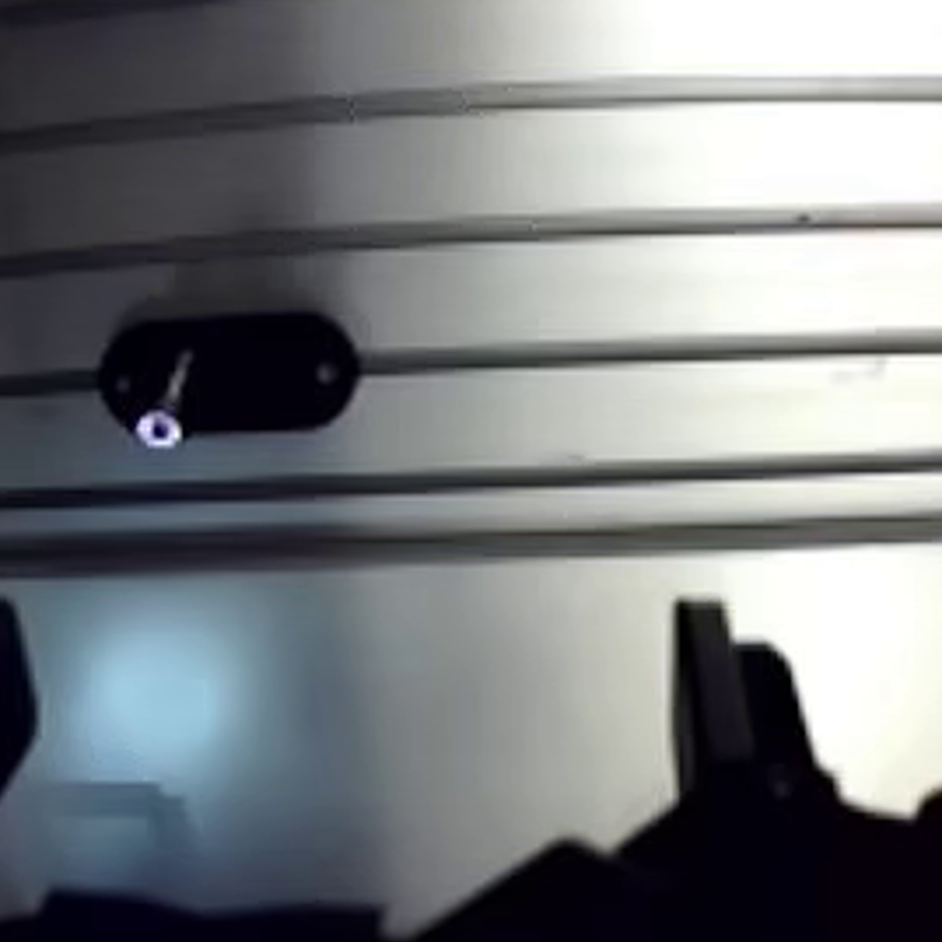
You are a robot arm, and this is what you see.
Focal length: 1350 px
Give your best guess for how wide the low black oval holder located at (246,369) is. 4.5 cm.
